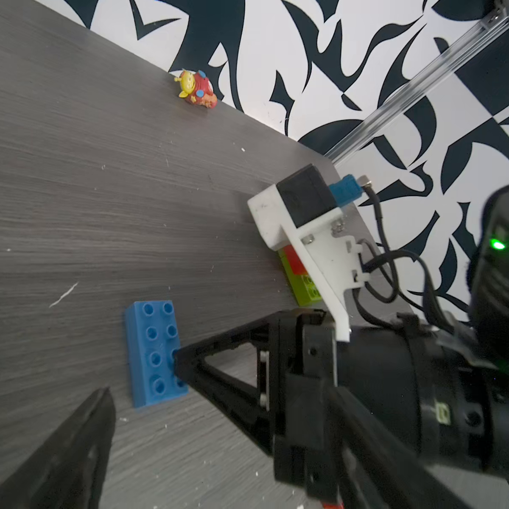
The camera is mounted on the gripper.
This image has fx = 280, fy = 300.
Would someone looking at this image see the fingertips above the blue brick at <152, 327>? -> no
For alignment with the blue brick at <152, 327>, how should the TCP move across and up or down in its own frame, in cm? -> 4.4 centimeters left; 5.2 centimeters down
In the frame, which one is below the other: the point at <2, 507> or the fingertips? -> the point at <2, 507>
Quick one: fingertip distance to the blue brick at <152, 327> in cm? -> approx. 11.6 centimeters
